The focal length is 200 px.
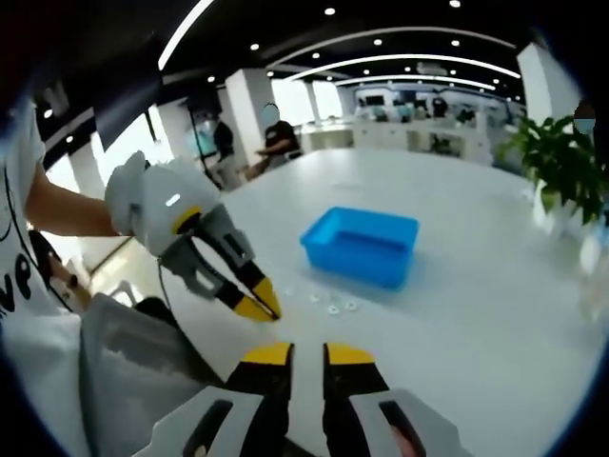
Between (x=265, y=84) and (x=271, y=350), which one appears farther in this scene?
(x=265, y=84)

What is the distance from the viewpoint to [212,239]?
17.4 cm

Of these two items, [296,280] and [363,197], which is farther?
[363,197]

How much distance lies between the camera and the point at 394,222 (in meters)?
0.327

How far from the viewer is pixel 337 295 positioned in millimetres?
285

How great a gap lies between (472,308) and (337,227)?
0.288 metres

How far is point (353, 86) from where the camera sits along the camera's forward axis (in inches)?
153.07

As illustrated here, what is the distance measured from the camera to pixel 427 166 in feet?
2.243

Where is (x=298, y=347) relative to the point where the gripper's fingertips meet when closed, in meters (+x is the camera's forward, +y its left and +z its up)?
(0.103, 0.015, -0.067)

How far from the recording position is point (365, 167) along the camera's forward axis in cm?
75.6

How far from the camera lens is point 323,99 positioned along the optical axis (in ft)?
13.541

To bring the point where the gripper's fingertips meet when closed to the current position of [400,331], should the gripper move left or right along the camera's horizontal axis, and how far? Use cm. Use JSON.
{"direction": "right", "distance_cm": 11.1}

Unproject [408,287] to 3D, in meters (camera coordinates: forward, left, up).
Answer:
(0.268, -0.149, -0.063)

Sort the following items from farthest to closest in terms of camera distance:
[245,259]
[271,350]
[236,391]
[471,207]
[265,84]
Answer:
[265,84] > [471,207] > [245,259] > [271,350] > [236,391]

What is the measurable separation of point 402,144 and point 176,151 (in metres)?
3.589

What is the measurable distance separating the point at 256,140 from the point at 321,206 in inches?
129.33

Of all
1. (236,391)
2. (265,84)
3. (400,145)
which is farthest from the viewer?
(265,84)

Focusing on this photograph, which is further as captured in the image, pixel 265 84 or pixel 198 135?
pixel 265 84

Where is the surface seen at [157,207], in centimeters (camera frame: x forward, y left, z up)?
(12.2, 11.4, 2.8)

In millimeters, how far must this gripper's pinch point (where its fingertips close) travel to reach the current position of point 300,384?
115

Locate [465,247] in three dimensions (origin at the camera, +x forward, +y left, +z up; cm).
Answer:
(29.8, -30.0, -0.5)

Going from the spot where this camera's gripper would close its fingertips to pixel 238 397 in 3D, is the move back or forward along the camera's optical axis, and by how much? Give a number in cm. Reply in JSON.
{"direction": "back", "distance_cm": 7.4}

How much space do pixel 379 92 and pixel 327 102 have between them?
4.397ft

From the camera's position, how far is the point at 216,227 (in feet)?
0.579

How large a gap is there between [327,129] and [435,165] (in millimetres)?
2483

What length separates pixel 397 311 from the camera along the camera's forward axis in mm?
241

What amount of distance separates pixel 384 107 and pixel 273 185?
4339 mm
